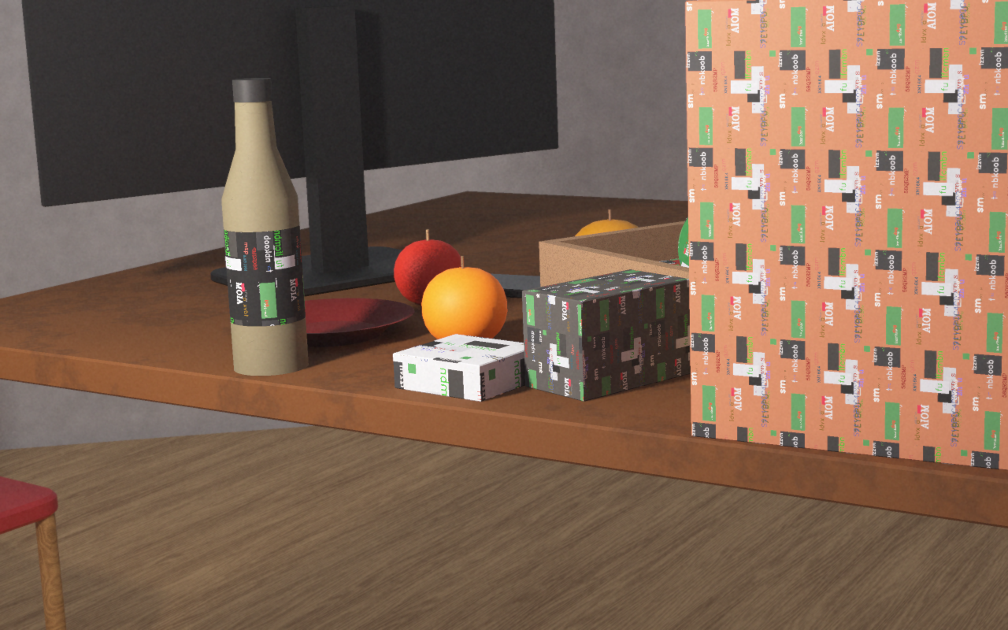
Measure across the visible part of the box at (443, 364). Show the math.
Actual size ≈ 9.9 cm
Edges: (393, 358), (524, 375)
Apparent size = √((524 − 393)² + (375 − 358)²) = 132 px
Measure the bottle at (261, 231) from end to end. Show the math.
Actual size ≈ 23.3 cm
Edges: (251, 78), (272, 375)
Apparent size = √((272 − 251)² + (375 − 78)²) = 298 px
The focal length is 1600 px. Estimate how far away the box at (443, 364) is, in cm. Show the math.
Depth = focal length × actual size / apparent size = 1600 × 9.9 / 132 = 120.0 cm
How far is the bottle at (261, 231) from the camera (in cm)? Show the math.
Depth = focal length × actual size / apparent size = 1600 × 23.3 / 298 = 125.1 cm
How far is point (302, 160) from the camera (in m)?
1.648
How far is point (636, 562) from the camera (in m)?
3.162
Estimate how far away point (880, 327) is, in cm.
97.5
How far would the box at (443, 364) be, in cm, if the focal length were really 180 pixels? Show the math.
Depth = focal length × actual size / apparent size = 180 × 9.9 / 132 = 13.5 cm
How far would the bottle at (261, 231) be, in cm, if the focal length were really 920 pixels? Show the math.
Depth = focal length × actual size / apparent size = 920 × 23.3 / 298 = 71.9 cm
